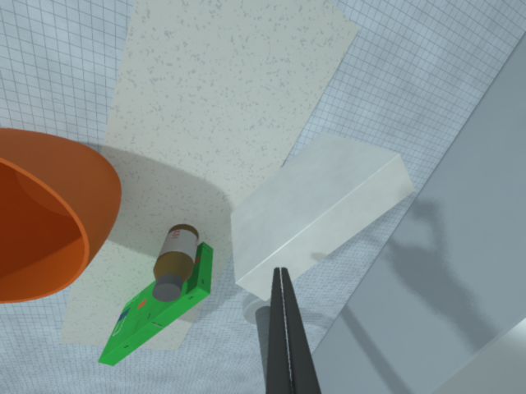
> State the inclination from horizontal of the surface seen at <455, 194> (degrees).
Around 90 degrees
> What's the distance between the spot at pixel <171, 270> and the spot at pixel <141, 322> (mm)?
Around 114 millimeters
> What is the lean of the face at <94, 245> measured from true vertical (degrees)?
Around 1 degree
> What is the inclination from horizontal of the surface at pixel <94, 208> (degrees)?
Around 87 degrees
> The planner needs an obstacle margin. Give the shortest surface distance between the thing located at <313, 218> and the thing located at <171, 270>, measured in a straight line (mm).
Around 62 millimeters
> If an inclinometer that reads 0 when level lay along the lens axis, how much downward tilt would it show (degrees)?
Around 62 degrees
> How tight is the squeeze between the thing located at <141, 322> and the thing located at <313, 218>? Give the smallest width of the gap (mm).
Around 70 millimeters
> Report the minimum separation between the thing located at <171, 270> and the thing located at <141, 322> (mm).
Around 6 millimeters
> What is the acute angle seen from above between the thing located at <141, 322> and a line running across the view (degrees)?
Around 38 degrees
